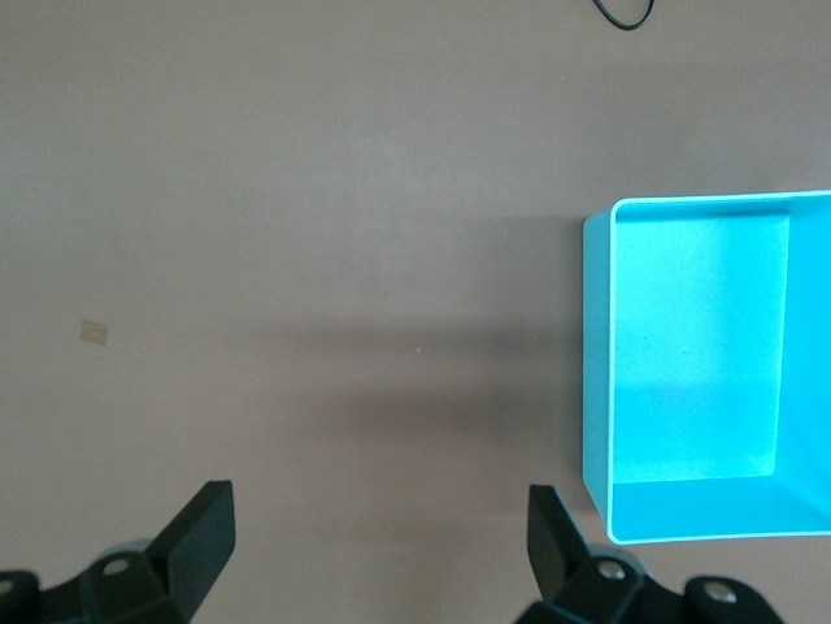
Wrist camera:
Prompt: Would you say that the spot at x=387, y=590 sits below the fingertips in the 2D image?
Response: yes

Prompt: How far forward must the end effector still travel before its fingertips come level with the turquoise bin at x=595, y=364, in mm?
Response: 332 mm

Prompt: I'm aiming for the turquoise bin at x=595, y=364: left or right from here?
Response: right

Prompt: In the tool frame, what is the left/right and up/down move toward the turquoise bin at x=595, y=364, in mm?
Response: 190 mm right / 29 mm down

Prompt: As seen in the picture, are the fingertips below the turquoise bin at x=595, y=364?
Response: yes

